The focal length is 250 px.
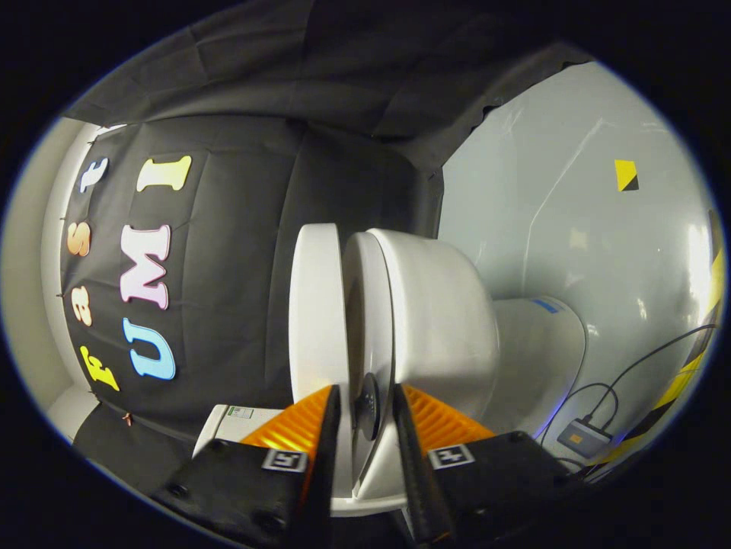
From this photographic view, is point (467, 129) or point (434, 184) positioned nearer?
point (467, 129)

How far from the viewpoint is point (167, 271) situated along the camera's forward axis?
0.676 metres

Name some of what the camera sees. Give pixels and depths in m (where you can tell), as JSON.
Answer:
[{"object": "glossy pale floor", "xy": [557, 229], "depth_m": 0.290}, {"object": "glossy white toilet lid", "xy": [317, 305]}, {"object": "small grey box", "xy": [584, 438]}, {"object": "seat", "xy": [370, 320]}, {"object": "yellow-and-black square marker", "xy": [626, 174]}]

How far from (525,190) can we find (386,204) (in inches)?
21.09

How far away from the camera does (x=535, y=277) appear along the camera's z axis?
34.4 centimetres

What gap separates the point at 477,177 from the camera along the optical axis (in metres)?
0.527

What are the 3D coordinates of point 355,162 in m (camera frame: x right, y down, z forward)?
(-0.036, -0.452, 0.801)

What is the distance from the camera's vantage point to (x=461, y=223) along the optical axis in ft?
2.056

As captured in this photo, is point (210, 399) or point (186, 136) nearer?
point (186, 136)

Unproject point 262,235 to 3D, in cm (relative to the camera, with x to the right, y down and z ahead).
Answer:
(-32.6, -14.5, 73.7)

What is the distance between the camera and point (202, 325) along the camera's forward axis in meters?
0.714

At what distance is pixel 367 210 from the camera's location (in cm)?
82.4

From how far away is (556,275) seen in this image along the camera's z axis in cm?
29.5

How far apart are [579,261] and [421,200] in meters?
0.680

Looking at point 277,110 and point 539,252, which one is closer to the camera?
point 539,252

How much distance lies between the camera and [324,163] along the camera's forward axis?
768 mm

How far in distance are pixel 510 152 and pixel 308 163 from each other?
0.623 metres

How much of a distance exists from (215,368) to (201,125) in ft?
3.516
